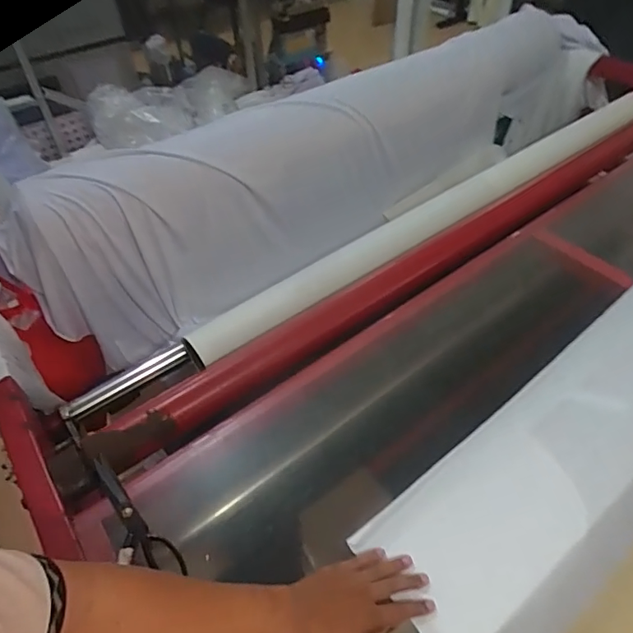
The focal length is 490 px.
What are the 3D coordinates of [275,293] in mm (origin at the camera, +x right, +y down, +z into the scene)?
(-86, -48, 1031)

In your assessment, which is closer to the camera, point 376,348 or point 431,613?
point 431,613

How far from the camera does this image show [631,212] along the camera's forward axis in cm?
160.7

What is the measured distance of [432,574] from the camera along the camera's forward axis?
0.608 meters

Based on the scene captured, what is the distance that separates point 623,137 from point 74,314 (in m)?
1.622

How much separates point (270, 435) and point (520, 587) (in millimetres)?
419

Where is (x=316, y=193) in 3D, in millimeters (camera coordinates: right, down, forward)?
(1, -338, 1328)

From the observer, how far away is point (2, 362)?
0.850 metres

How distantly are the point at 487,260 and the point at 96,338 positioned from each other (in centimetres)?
95.8

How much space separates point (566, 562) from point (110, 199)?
106.1 cm

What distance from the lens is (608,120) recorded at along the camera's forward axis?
60.83 inches

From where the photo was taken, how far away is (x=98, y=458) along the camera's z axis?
2.435 ft

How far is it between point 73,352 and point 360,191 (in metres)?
0.907

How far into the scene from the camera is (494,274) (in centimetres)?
97.2

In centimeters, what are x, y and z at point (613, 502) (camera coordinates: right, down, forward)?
(40.5, 25.4, 66.5)

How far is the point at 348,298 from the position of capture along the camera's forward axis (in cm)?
93.9

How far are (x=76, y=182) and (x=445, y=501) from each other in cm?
98.1

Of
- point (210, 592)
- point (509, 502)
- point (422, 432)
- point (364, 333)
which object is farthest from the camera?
point (422, 432)

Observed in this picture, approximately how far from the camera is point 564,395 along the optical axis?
0.762 meters

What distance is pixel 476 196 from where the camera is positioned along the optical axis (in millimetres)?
1293

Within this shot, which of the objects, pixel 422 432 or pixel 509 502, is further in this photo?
pixel 422 432

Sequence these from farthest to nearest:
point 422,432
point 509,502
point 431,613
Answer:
point 422,432 > point 509,502 > point 431,613

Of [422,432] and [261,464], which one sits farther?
[422,432]
